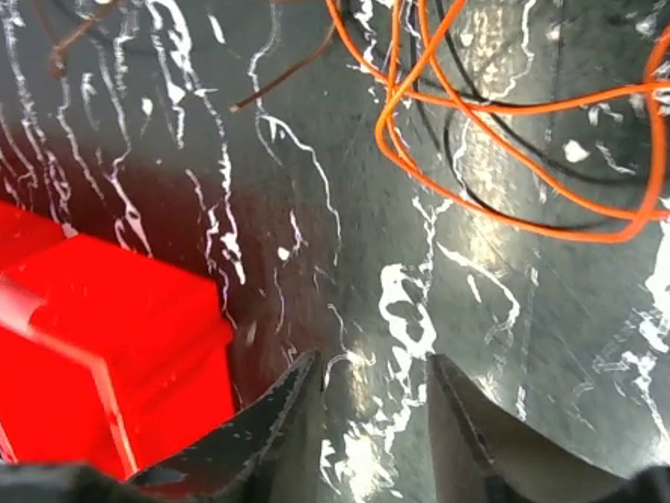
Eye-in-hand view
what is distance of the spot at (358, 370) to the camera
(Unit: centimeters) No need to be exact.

28 cm.

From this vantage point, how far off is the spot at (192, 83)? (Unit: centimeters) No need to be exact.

About 26 cm.

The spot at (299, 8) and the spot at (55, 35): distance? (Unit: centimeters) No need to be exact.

That's roughly 14 cm.

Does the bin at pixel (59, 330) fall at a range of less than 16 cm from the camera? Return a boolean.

False

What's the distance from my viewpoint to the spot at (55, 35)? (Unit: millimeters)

Its depth is about 291 mm.

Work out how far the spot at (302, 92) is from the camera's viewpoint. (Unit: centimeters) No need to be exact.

23 cm, roughly.

